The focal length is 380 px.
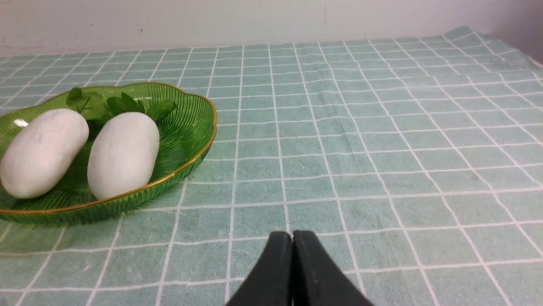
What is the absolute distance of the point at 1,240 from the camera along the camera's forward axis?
0.320m

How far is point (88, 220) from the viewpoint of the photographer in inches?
13.33

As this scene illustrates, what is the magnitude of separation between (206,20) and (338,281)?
2.305 feet

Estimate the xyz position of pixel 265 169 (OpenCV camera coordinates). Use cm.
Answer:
(-1.5, 1.0, 39.6)

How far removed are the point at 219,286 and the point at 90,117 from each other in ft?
0.948

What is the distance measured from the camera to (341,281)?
85mm

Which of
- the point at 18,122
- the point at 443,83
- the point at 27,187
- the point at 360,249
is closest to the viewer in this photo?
the point at 360,249

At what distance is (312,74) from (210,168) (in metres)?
0.278

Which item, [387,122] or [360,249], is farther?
[387,122]

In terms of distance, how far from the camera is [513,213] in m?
0.332

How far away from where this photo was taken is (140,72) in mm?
632

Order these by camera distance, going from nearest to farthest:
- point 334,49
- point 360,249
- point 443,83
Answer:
point 360,249, point 443,83, point 334,49

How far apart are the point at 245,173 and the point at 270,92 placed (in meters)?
0.200

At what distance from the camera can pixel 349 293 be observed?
0.262 ft

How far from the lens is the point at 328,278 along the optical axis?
8.6 centimetres

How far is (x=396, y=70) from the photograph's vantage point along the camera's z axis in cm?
60.7

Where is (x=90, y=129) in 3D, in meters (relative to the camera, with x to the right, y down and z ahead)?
(-0.224, -0.036, 0.457)

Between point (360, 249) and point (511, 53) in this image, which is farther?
point (511, 53)

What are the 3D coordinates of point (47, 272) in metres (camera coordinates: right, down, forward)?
(-0.176, 0.085, 0.293)

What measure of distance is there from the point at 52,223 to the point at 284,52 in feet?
1.586

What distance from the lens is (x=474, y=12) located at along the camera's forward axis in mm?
724

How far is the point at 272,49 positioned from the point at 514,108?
0.402 metres

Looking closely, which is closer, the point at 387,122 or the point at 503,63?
the point at 387,122
